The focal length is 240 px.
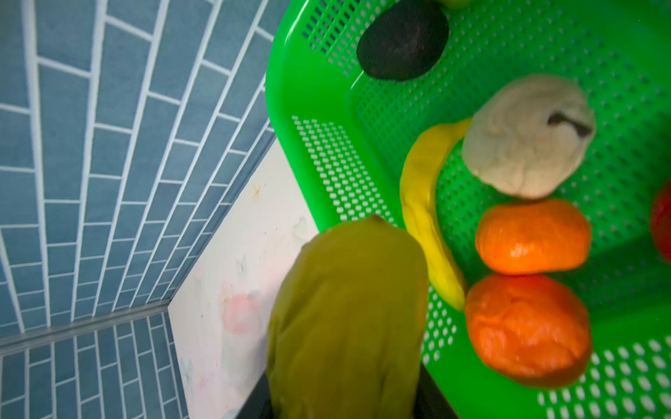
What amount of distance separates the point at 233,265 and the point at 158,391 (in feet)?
1.86

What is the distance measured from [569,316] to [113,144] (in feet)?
1.63

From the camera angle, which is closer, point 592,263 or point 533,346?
point 533,346

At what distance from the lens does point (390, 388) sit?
6.6 cm

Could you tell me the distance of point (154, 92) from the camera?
28.7 cm

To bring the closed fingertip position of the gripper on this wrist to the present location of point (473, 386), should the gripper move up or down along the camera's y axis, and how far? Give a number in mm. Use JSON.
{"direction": "down", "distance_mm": 65}

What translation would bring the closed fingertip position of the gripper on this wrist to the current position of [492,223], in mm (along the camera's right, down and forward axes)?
(104, -47, 66)

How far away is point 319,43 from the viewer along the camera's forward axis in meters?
0.24

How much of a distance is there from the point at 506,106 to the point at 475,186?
0.291 feet

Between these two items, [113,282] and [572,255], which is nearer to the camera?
[572,255]

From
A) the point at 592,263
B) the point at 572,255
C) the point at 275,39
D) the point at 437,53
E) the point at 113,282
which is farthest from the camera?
the point at 113,282

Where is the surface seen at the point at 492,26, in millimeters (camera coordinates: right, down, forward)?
(130, -154, 203)

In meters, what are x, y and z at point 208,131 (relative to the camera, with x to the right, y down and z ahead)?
(-0.205, -0.125, 0.366)

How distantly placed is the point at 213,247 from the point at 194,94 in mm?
360

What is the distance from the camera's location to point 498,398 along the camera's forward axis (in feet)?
0.54

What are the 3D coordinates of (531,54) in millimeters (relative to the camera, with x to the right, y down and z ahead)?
(151, -121, 187)

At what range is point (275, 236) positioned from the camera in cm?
40.9

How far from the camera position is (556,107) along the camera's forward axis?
116mm

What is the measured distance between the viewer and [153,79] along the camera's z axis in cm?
27.6

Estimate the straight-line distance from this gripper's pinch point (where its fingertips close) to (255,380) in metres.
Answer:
0.48

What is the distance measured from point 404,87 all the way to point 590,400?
0.881ft

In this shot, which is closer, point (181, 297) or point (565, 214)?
point (565, 214)

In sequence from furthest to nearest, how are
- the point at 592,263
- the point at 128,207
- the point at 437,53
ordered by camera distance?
the point at 128,207
the point at 437,53
the point at 592,263

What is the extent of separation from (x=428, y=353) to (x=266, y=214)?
1.086 ft

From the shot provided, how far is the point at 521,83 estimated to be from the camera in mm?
134

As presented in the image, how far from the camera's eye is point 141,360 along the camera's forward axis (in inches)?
29.01

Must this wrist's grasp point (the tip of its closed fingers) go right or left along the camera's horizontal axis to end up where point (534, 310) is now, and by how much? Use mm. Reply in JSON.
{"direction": "right", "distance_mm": 122}
